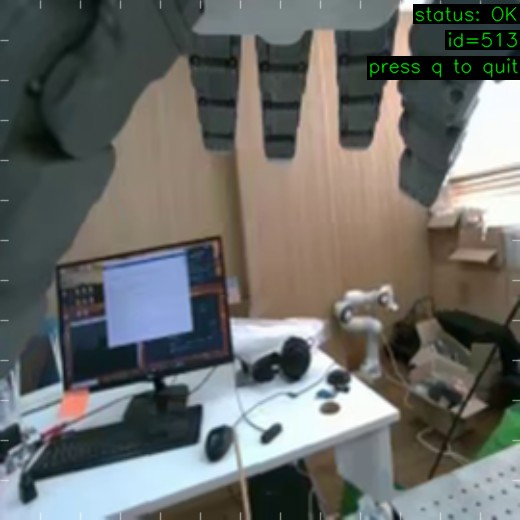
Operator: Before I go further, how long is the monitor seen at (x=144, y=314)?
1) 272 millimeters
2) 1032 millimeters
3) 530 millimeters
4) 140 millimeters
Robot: 3) 530 millimeters
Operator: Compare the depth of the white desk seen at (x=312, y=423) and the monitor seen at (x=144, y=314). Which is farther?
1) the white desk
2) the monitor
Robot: 2) the monitor
